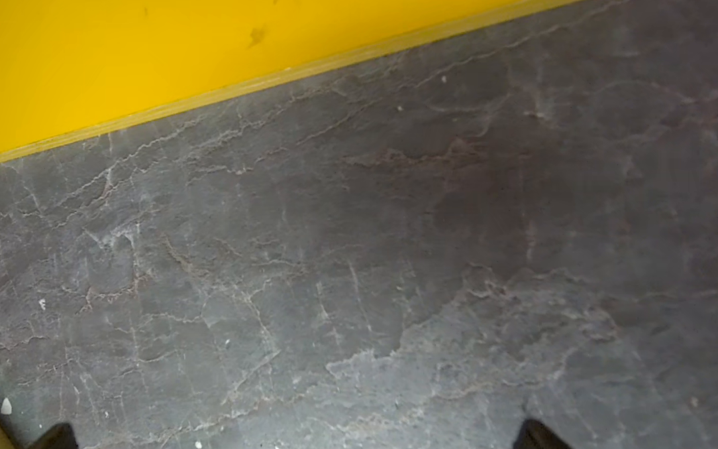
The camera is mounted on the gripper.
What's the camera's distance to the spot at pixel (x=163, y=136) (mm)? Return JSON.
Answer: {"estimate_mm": 200}
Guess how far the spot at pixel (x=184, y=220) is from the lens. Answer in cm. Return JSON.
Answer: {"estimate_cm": 19.6}
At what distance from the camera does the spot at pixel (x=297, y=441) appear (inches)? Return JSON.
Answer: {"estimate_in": 7.1}
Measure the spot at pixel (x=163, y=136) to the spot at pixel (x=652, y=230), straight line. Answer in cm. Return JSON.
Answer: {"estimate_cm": 19.3}
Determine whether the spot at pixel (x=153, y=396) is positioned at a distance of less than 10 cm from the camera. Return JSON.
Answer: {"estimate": false}
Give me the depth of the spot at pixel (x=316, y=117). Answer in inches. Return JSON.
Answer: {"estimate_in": 7.2}
